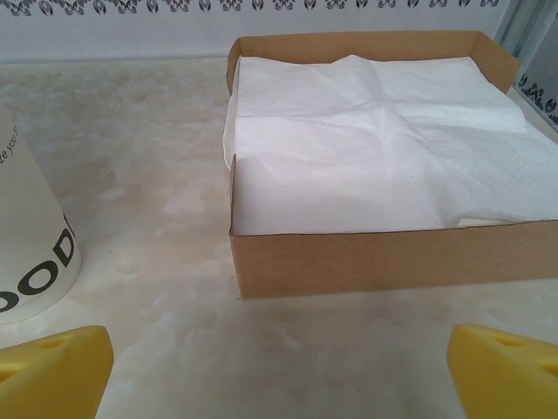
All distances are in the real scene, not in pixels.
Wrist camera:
How far is the point at x=299, y=222 to the point at x=502, y=223? about 96 mm
Any idea how far the point at x=509, y=116 is from the point at x=193, y=401? about 258 mm
Identify the one closer to the camera: the point at x=53, y=382 or the point at x=56, y=182. the point at x=53, y=382
In this picture, how far from the camera is the point at x=193, y=401? about 154 mm
ok so the point at x=299, y=222 and the point at x=509, y=116, which one is further away from the camera in this shot the point at x=509, y=116
Report the depth value at the point at x=343, y=286. about 184 mm
From this vantage point, how far off is the point at x=502, y=223? about 161 mm
